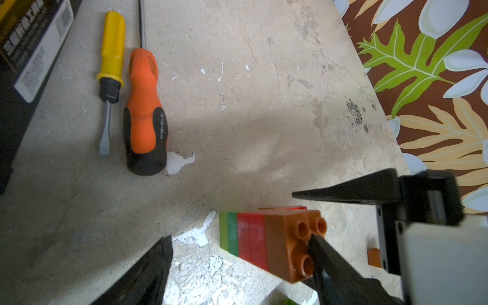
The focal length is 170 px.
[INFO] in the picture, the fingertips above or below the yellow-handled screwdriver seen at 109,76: below
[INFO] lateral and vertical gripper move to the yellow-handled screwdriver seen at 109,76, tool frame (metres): left by 0.110 / up by 0.074
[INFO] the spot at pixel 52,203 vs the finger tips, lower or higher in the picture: higher
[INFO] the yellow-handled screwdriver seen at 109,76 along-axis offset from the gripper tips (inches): 3.5
